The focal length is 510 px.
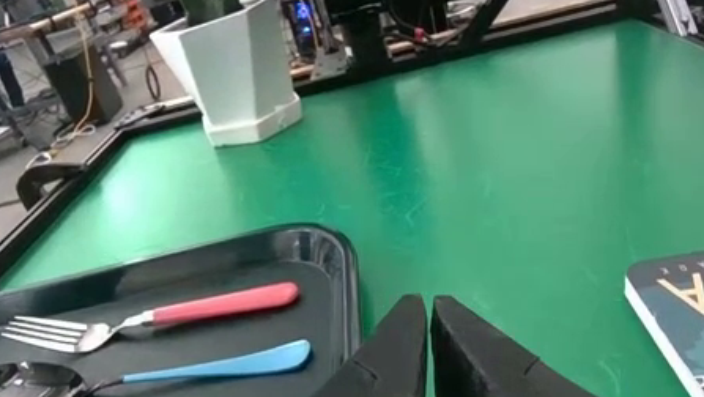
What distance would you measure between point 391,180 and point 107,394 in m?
0.280

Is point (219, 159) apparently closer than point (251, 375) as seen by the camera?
No

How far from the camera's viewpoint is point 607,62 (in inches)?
23.10

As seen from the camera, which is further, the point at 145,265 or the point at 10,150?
the point at 10,150

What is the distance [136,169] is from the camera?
0.676 meters

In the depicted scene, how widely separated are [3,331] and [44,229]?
0.679 ft

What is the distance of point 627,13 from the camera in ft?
2.367

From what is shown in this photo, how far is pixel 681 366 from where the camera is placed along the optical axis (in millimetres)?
217

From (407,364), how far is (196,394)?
247mm

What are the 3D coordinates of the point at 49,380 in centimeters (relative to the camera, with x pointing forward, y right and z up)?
(30.6, -18.0, -10.8)

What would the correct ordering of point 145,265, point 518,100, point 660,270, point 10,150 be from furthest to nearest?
point 10,150 > point 518,100 > point 145,265 > point 660,270

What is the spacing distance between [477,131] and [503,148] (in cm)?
5.3

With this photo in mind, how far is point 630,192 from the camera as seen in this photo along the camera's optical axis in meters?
0.357

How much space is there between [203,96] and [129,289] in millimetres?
286

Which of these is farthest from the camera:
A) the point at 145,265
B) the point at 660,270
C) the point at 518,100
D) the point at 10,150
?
the point at 10,150

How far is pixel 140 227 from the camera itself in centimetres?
52.5

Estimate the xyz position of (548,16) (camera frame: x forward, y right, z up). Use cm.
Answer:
(75.9, 29.5, 27.2)

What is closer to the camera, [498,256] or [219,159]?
[498,256]

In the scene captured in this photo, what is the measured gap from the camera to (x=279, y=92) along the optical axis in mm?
653

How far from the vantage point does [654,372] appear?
0.225m

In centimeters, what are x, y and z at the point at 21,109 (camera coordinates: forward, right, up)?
(422.3, -262.4, 70.2)

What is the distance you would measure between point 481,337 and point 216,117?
0.601m

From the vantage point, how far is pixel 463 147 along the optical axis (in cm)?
49.1
